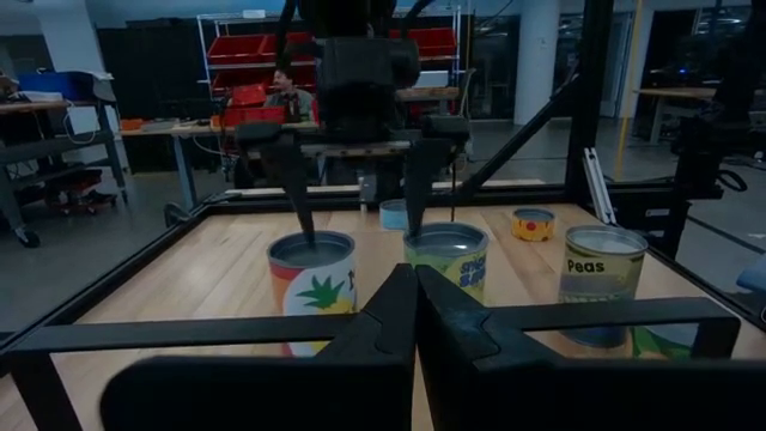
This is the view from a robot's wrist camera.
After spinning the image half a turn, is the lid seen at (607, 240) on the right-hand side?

No.

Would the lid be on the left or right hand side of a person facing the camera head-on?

Left.

